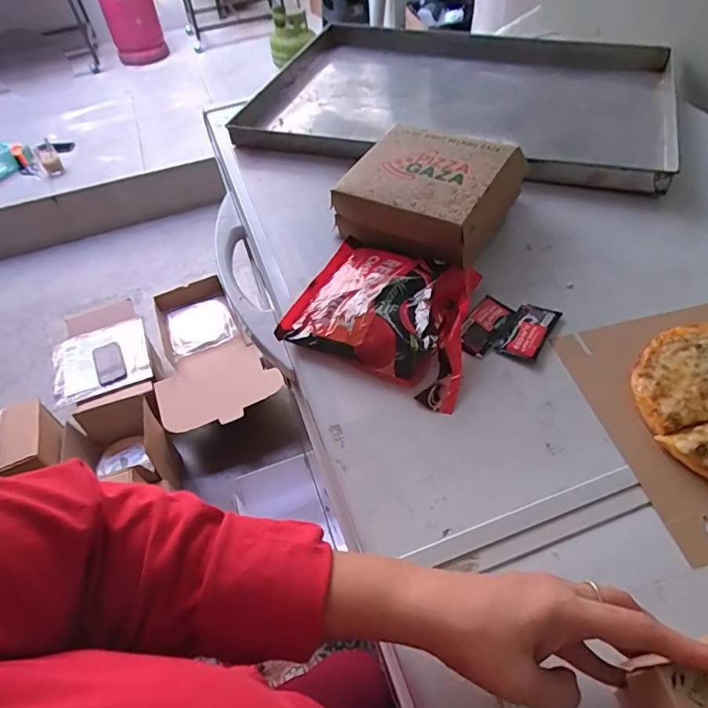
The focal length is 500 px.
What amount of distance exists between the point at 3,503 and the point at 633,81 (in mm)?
970

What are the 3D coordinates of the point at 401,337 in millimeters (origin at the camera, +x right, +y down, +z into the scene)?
(42, -15, 445)

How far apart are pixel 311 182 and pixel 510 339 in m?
0.352

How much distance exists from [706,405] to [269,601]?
0.355 meters

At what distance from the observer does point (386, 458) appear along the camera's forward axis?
1.332ft

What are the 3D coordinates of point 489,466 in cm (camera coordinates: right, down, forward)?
(10.6, 8.8, 39.3)

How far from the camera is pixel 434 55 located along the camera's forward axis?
913 mm

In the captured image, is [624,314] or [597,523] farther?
[624,314]

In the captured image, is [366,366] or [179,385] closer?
[366,366]

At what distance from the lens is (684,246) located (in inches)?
21.06

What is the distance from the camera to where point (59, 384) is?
1524mm

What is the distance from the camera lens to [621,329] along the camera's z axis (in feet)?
1.546

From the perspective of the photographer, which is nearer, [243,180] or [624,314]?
[624,314]

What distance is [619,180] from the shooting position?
58.9 centimetres

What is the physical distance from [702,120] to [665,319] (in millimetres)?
420

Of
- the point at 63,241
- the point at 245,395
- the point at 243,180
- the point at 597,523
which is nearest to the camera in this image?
the point at 597,523

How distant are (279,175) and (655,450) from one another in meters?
0.559

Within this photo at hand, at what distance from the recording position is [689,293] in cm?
49.1

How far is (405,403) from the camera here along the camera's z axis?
0.435m

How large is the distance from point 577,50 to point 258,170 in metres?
0.609

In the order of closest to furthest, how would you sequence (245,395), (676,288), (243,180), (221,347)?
(676,288), (243,180), (245,395), (221,347)

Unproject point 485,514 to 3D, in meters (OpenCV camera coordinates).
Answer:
(0.096, 0.117, 0.369)

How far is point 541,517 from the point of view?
36.5 cm
